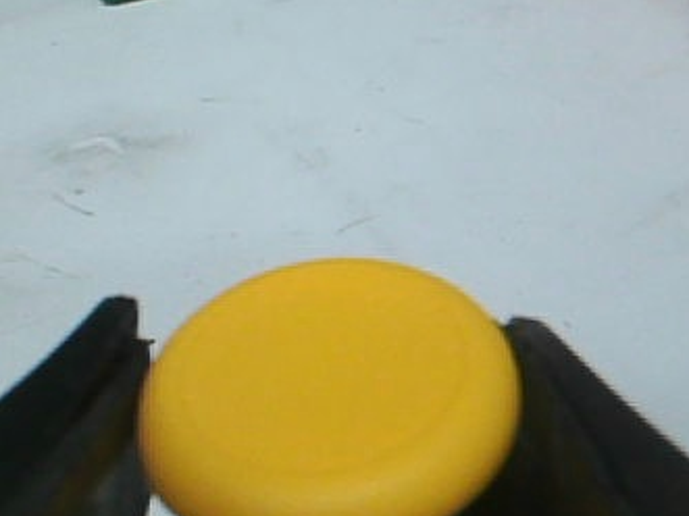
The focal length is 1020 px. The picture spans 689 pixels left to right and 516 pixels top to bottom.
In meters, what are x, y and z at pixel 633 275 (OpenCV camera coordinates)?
(0.063, 0.004, 0.225)

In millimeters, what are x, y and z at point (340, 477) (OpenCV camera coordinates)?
(0, 20, 95)

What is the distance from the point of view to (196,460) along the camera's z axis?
9.8 centimetres

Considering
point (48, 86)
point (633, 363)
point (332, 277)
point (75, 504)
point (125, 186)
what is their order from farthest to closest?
point (48, 86)
point (125, 186)
point (633, 363)
point (332, 277)
point (75, 504)

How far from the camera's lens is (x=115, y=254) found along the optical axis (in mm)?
219

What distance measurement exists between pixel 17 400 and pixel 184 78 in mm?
177

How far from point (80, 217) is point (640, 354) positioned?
0.122 m

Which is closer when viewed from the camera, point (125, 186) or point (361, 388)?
point (361, 388)

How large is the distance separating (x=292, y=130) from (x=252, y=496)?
164 millimetres

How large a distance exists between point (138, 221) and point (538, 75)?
11.5 cm

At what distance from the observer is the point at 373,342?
10.8 centimetres

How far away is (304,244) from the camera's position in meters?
0.225

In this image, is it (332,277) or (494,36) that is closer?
(332,277)

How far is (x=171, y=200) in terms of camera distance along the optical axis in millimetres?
231

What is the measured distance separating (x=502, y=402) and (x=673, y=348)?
12.1 cm

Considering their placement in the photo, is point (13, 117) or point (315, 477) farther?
point (13, 117)

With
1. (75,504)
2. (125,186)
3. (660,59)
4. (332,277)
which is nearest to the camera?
(75,504)

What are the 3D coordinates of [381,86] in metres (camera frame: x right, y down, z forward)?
(0.010, -0.045, 0.264)

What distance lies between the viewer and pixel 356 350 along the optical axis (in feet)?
0.351

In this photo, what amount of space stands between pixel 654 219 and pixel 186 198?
0.108m

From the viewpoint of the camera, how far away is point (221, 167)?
0.240 meters

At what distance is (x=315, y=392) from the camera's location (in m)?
0.103

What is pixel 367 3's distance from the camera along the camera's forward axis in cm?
28.9
